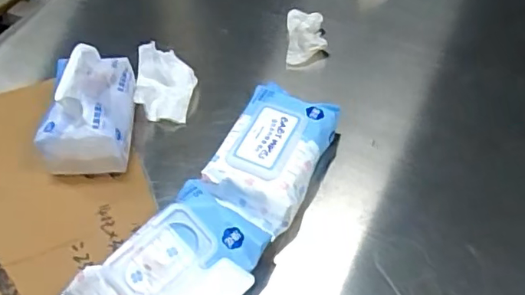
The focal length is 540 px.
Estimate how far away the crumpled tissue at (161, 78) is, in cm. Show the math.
Endpoints: (154, 42), (154, 123)
Real size ≈ 10.8 cm
Apparent size = 123 − 42 = 81 px
Distance = focal length × real size ÷ apparent size = 540 × 10.8 ÷ 81 = 72.0 cm
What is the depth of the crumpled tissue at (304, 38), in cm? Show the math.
Endpoints: (297, 9), (297, 68)
Real size ≈ 8.6 cm
Apparent size = 68 − 9 = 59 px
Distance = focal length × real size ÷ apparent size = 540 × 8.6 ÷ 59 = 78.7 cm
